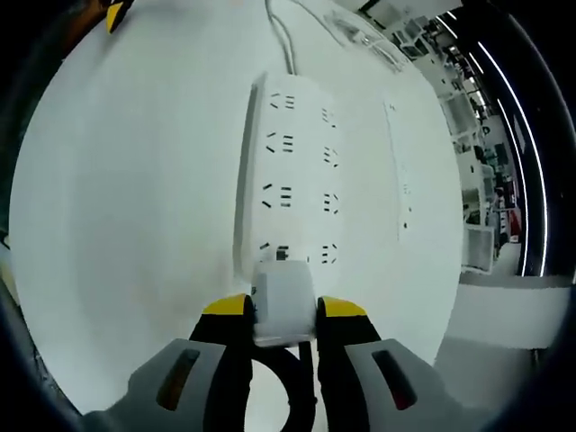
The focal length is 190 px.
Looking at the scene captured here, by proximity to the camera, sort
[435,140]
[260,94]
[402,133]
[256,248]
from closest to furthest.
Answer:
[256,248]
[260,94]
[402,133]
[435,140]

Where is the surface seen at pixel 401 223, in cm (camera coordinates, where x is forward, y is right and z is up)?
(28.1, 19.5, -1.3)

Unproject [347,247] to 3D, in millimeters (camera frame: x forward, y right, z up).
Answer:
(219, 73, -39)

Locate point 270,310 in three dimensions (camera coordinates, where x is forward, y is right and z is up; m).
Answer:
(0.093, -0.009, -0.050)

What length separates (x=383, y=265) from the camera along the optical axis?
253 mm

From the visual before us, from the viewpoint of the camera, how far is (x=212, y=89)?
0.503 ft

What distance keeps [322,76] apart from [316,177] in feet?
0.606

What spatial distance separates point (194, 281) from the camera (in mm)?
142

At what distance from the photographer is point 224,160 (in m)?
0.159

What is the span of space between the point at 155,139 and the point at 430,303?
2.118ft

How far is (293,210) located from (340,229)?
0.185 feet

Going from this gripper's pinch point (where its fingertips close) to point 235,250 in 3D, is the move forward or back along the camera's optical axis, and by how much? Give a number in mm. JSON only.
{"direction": "forward", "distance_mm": 32}

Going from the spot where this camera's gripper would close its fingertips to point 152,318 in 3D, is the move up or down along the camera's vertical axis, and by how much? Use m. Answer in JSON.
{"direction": "down", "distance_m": 0.036}

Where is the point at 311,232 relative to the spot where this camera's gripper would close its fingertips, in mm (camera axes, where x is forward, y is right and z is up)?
(25, 9, 42)

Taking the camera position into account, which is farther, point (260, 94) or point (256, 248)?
point (260, 94)

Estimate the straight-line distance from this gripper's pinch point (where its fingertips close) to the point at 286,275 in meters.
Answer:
0.025

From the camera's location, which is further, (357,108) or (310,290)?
(357,108)

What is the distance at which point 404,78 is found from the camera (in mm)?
382

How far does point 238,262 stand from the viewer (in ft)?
0.527

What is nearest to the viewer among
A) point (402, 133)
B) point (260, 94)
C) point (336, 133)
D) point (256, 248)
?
point (256, 248)

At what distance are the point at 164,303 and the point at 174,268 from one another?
3.5 centimetres

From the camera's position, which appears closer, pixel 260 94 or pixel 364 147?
pixel 260 94

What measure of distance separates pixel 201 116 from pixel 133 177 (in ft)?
0.275

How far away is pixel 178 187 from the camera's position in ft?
0.460

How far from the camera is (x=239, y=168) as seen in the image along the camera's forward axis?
16.5 cm

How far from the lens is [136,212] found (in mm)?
122

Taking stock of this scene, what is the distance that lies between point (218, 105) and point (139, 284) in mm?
182
